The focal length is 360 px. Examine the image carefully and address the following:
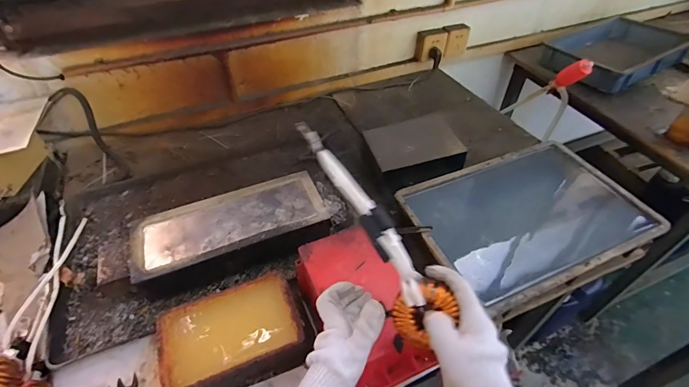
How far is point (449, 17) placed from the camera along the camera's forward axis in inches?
45.00

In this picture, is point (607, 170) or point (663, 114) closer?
point (663, 114)

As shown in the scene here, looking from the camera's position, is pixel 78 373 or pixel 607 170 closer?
pixel 78 373

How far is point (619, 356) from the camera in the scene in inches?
54.10

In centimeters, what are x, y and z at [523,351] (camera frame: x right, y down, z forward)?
(69.5, 61.2, 139.0)

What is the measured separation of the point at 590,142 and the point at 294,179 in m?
2.096

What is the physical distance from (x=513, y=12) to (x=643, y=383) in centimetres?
125.8

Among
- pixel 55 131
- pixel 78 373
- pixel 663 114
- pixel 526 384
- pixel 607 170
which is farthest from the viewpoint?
pixel 607 170

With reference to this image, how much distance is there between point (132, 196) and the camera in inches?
32.18

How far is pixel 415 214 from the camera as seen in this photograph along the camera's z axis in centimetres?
68.7

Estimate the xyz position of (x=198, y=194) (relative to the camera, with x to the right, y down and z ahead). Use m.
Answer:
(-0.335, 0.002, 0.826)

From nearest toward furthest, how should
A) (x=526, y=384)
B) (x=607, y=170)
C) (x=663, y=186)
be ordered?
(x=526, y=384) → (x=663, y=186) → (x=607, y=170)

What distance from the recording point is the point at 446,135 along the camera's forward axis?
825mm

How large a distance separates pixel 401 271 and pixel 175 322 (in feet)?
1.206

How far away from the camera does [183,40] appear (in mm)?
900

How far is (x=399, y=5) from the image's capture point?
3.489ft

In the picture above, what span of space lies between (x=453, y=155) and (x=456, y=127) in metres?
0.252

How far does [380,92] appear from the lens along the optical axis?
1127 mm

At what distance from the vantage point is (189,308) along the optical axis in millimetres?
563

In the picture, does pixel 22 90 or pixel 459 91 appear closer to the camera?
pixel 22 90

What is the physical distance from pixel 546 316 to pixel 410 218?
63.4 centimetres

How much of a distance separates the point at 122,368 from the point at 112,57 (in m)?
0.701

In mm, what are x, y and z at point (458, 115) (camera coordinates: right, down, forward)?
(332, -226, 1045)
